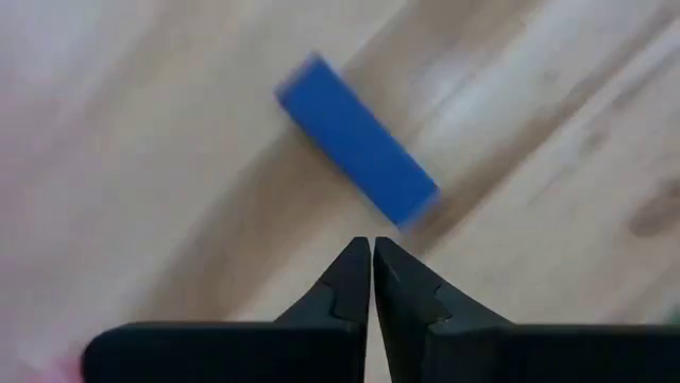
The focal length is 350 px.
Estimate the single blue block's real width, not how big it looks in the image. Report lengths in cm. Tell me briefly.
roughly 2.7 cm
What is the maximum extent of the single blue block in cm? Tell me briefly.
I'd guess 8.7 cm.
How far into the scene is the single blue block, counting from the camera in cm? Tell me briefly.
Maybe 15.3 cm.
